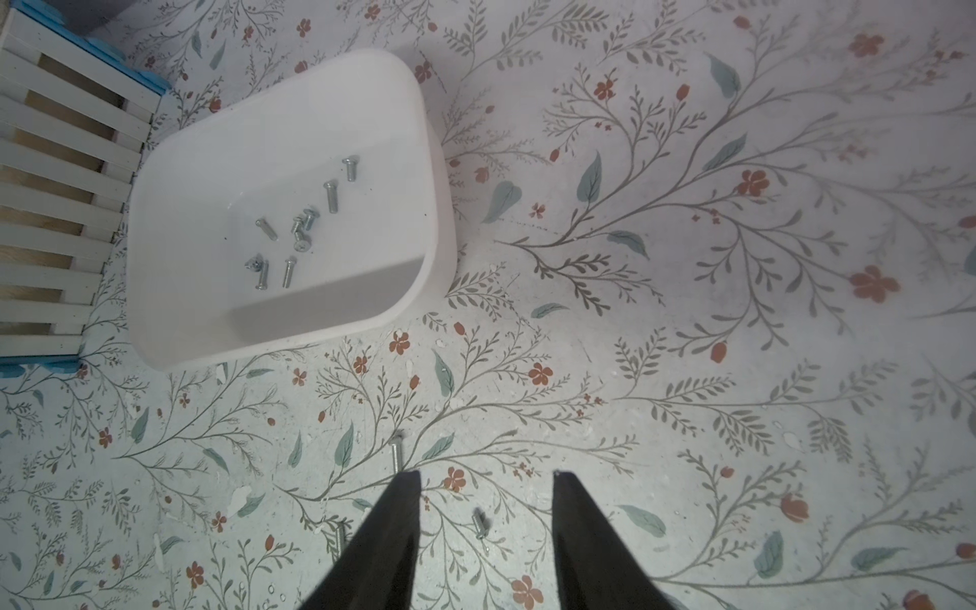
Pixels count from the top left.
What lateral offset do the fingertips have to make up to be aligned with the screw at (330, 185), in mm? Format: JSON Count left as positive.
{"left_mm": 128}
In gripper-forward terms, how far away is the screw at (330, 185) from the tips, in mm? Format: JSON
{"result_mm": 224}
Based on the wrist camera, what up or down move of the end effector aligns it with the screw at (330, 185), in mm? Format: JSON Count up as positive.
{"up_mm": 41}
